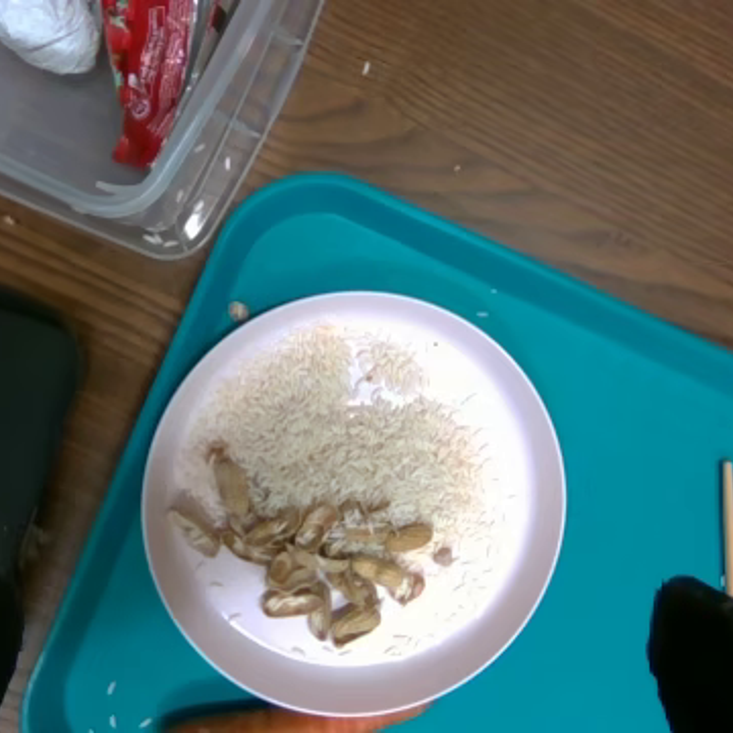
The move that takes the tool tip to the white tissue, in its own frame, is 11.1 centimetres left, 7.8 centimetres up and 21.2 centimetres forward.
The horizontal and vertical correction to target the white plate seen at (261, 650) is 3.4 centimetres left and 17.2 centimetres down.
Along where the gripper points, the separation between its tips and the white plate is 14.0 centimetres.
